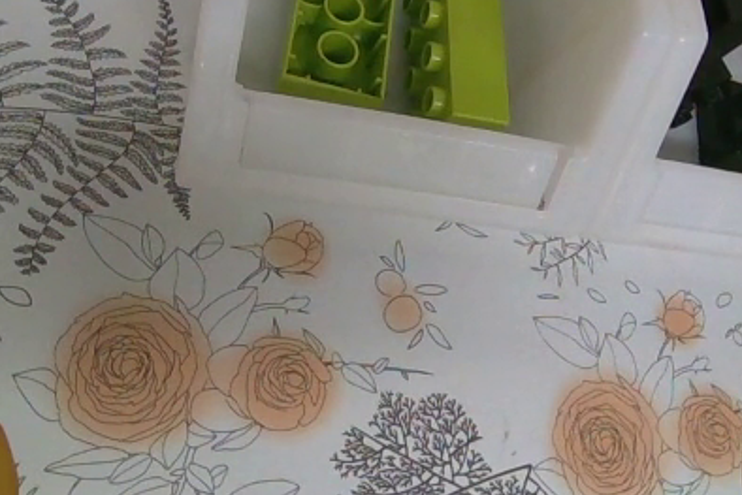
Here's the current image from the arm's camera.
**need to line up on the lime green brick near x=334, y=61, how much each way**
Left: 1.2 centimeters, then up: 0.5 centimeters.

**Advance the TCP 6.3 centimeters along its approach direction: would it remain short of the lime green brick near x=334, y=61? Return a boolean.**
True

